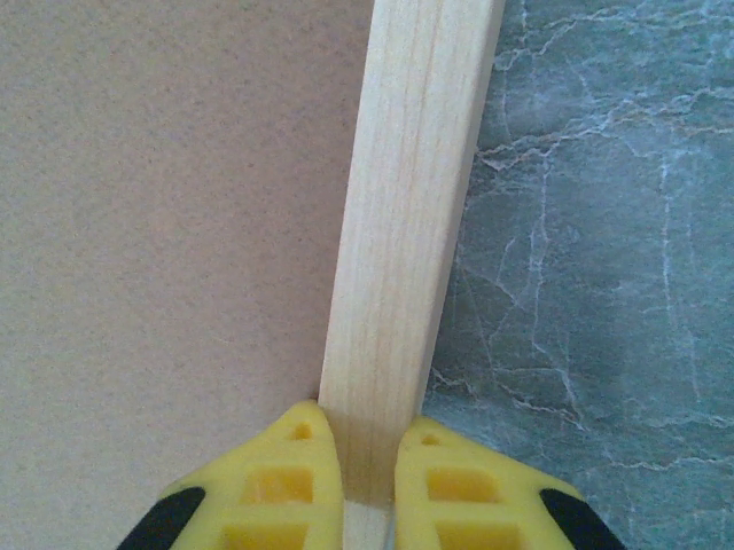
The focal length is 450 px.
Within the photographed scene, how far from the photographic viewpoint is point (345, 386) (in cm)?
8.6

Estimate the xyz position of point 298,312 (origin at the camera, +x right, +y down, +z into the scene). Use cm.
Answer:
(-1.8, 1.0, 11.3)

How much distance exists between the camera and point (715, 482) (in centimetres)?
9.4

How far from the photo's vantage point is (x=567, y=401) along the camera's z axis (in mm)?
99

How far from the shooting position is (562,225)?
3.62 inches

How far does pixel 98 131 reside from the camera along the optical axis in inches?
4.71

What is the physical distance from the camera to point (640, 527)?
0.329ft

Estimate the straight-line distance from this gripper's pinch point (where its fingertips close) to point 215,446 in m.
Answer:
0.062

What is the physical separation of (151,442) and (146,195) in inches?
3.00

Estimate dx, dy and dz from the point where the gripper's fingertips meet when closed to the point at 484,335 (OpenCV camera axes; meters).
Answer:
(0.025, -0.021, 0.008)

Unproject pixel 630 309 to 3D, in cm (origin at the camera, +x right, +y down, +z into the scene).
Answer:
(5.3, 0.8, 9.2)

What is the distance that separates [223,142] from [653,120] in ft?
0.306

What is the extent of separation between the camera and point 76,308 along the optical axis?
0.443 feet

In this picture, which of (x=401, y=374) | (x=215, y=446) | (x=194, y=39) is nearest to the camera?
(x=401, y=374)

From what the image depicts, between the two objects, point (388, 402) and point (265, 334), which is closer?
point (388, 402)

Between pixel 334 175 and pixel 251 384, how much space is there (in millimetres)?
61

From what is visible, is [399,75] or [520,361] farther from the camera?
[520,361]

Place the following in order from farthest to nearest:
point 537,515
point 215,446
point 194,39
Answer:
point 215,446, point 194,39, point 537,515

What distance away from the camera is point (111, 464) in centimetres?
14.5

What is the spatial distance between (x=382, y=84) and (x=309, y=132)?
0.034 metres

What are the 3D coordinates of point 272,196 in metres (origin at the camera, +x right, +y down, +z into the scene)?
(-0.024, -0.018, 0.109)

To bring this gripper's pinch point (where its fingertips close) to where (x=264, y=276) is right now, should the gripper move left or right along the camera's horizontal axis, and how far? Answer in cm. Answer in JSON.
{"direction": "left", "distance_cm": 2.8}

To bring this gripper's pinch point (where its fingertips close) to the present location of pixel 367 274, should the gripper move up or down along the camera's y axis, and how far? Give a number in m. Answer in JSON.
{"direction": "up", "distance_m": 0.035}

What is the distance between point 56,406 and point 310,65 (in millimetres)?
136

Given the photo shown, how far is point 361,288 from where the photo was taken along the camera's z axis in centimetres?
8.1
